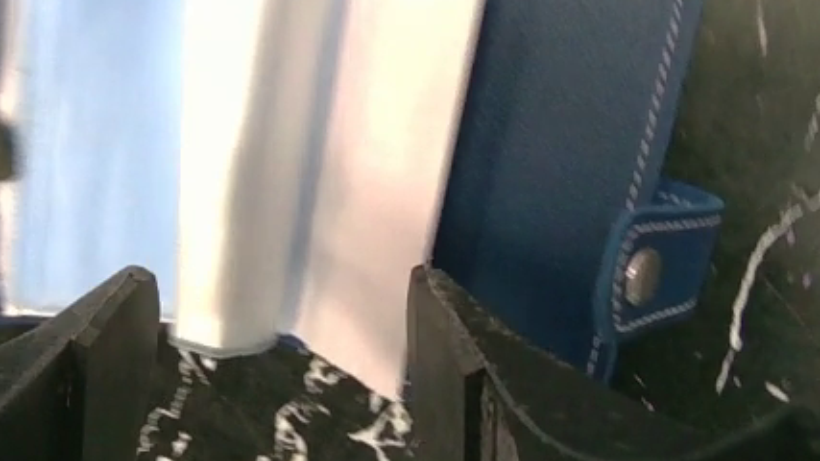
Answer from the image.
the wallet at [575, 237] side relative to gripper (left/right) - Right.
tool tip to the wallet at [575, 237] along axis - 0.009 metres.
